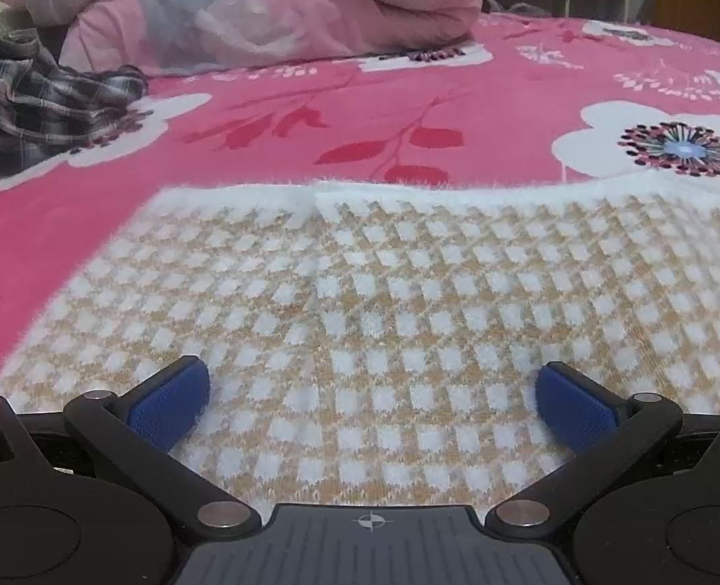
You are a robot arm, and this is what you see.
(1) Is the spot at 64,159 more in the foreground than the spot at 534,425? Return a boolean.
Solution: False
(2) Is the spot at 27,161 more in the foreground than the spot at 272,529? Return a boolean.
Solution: False
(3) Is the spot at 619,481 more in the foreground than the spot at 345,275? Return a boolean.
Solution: True
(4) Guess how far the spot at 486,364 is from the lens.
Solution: 14.0 centimeters.
